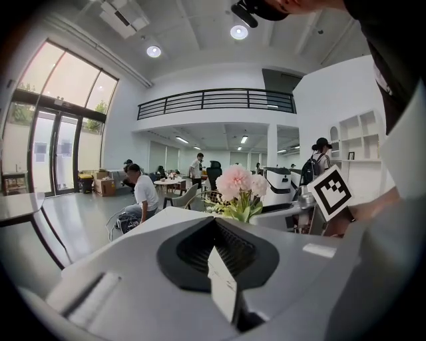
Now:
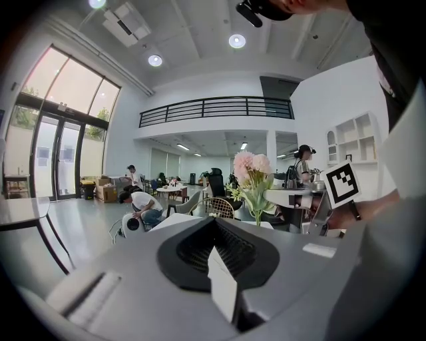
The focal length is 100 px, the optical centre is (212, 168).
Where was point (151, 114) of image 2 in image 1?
[149, 106]
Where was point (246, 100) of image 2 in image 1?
[247, 92]
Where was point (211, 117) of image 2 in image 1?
[211, 109]
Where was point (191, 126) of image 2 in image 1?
[190, 118]
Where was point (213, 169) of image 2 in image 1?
[212, 162]
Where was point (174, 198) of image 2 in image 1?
[173, 191]
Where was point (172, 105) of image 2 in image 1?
[171, 97]
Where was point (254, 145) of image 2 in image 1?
[255, 139]
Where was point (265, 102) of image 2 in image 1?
[267, 95]
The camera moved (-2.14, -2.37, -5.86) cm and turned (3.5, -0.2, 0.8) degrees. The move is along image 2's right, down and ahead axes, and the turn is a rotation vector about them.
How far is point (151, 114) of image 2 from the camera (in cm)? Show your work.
Same point in image 1: (149, 106)
Lens distortion: too large to triangulate
Depth by eye ≈ 374.7 cm
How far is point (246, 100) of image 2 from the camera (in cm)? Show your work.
Same point in image 1: (247, 92)
Lens distortion: too large to triangulate
Depth by eye ≈ 297.0 cm
